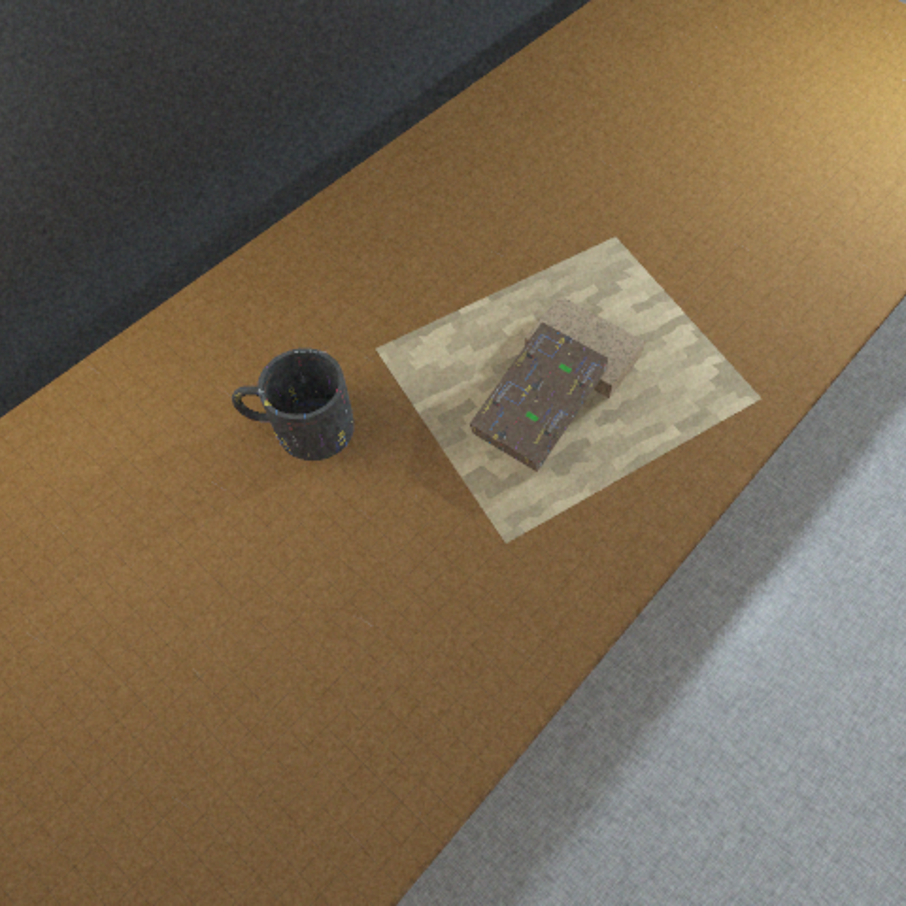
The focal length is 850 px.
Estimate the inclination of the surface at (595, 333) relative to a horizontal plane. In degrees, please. 0
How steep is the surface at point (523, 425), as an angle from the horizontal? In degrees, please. 12
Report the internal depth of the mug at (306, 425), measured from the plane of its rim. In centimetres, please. 8.5
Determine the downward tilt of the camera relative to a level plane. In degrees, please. 61
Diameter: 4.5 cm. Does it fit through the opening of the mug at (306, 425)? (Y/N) Y
